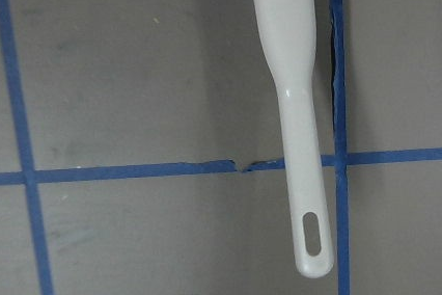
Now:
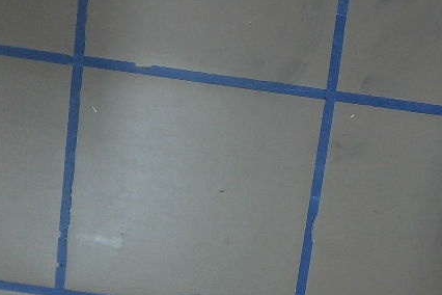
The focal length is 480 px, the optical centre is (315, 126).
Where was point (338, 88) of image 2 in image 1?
[37, 167]
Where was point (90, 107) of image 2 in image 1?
out of view
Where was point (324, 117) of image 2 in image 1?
[29, 205]
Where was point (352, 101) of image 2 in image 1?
[59, 178]
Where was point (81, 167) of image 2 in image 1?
out of view
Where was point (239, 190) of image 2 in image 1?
out of view
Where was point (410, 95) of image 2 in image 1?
[131, 157]
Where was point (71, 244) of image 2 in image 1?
out of view
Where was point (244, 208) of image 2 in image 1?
out of view
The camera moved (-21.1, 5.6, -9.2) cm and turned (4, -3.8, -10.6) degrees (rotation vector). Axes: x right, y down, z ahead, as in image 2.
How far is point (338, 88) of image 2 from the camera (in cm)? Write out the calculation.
Same point in image 1: (37, 167)
Lens distortion: small
Corrected for the turn = (37, 167) rotated by (-4, 3.8, 10.6) degrees = (71, 151)
Disparity in x = 71 - 338 = -267 px
Pixels from centre = 71 - 315 = -244 px
Depth = (focal length × move right - pixels from centre × move ahead) / disparity = (480 × (-21.1) - (-244) × (-9.2)) / (-267) = (-10128 - 2244.8) / (-267) = -12372.8 / (-267) = 46.3 cm
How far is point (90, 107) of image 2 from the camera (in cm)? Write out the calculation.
Same point in image 1: out of view, so can't triangulate
Depth by eye ≈ 46.4 cm
